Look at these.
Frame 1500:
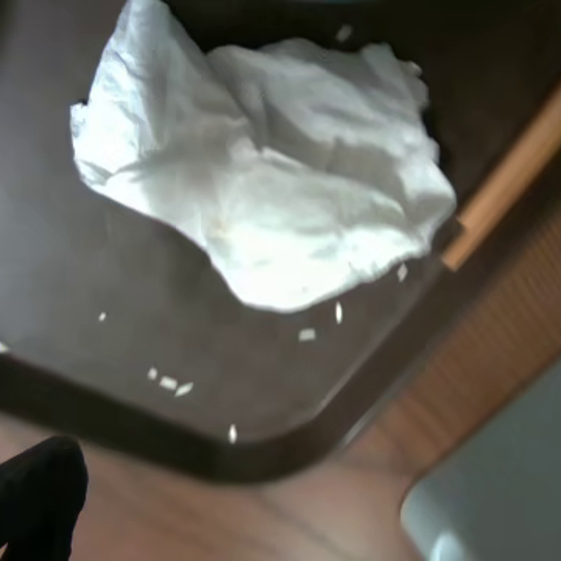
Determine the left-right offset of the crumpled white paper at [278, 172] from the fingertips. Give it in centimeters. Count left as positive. +1.5
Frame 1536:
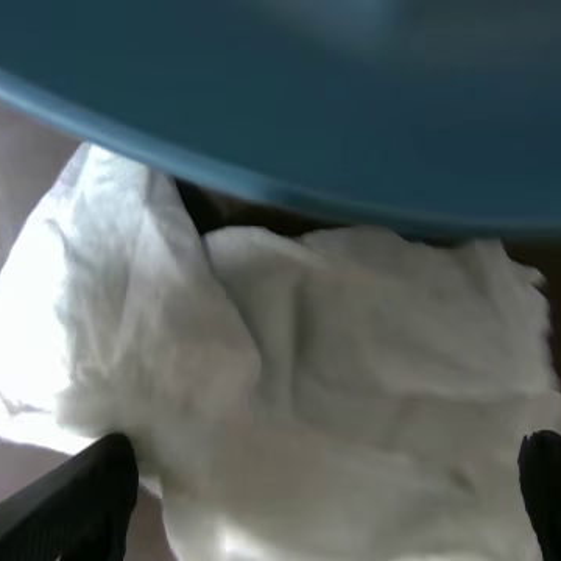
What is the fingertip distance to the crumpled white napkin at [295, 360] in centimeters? 2.0
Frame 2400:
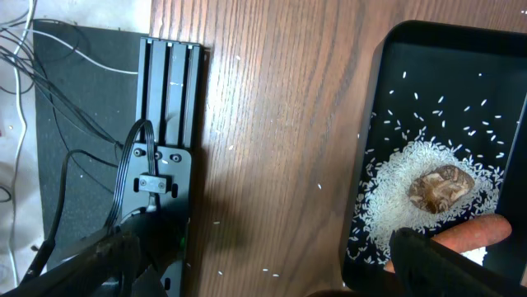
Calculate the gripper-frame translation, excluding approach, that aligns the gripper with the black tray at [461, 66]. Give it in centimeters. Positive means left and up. [-20.2, +2.9]
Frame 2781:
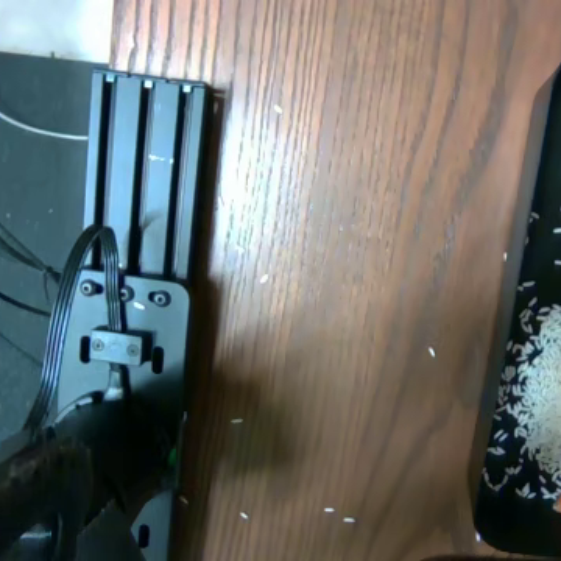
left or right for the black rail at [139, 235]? left
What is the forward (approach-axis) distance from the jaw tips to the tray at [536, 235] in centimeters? 19.5
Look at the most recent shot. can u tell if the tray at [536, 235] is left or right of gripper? right
